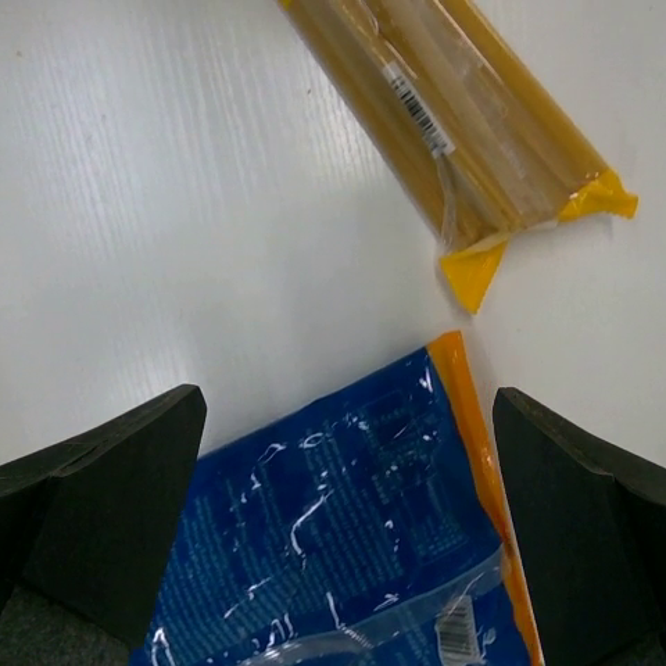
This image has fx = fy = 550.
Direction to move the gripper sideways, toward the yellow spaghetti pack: right.
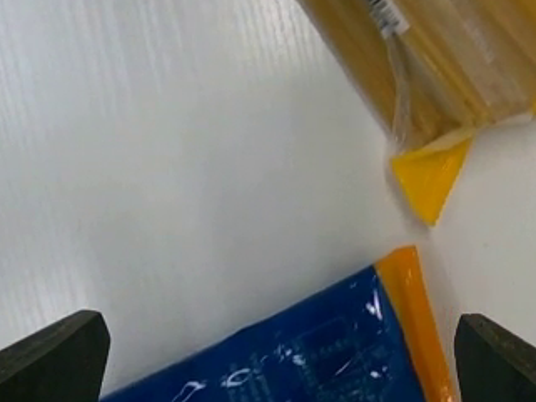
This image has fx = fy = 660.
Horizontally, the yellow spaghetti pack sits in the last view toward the right.
